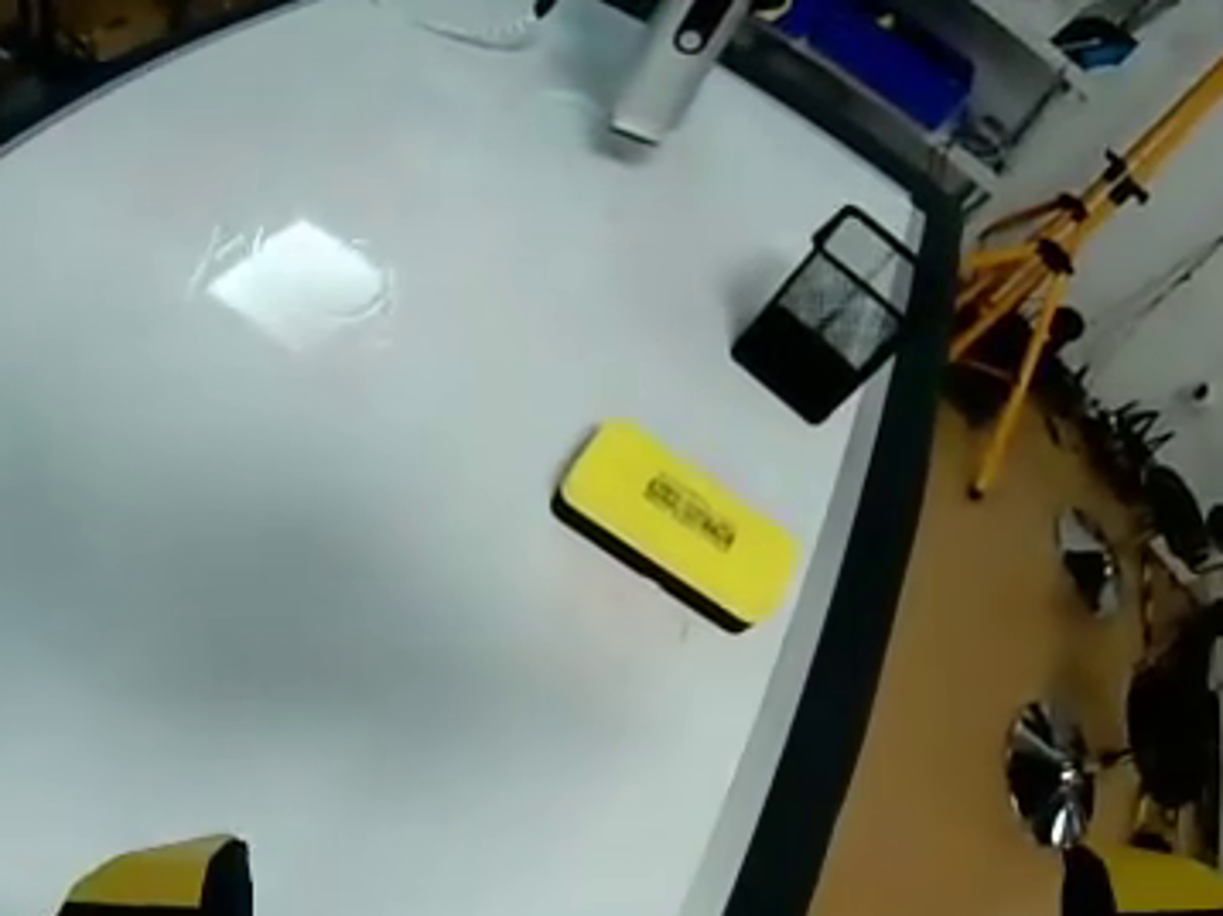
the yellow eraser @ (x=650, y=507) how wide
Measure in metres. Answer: Approximately 0.053 m.
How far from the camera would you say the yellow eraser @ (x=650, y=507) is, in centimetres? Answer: I'd estimate 31.5 cm.
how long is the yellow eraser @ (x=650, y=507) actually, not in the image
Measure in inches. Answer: 4.4 in or so.
